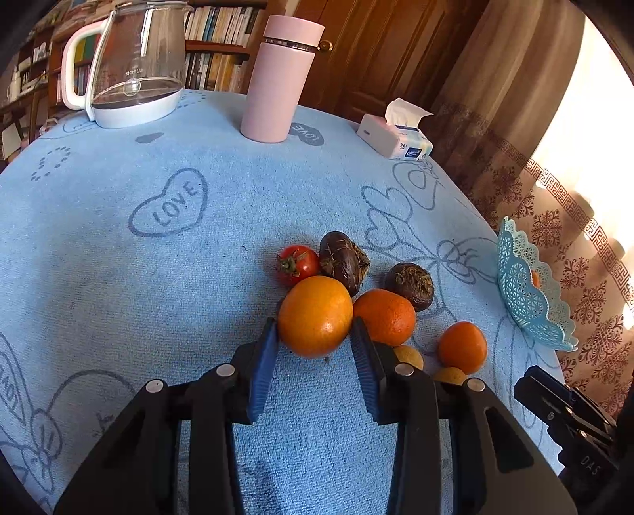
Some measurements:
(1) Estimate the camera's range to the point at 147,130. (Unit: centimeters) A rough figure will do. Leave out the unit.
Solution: 21
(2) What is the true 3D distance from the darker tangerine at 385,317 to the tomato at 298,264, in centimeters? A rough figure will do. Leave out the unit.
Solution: 6
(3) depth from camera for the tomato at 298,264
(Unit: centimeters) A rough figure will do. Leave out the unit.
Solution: 14
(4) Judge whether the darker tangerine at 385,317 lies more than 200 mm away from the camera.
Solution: No
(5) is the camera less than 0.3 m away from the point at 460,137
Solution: No
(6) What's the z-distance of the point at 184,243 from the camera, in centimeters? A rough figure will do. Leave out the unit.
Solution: 14
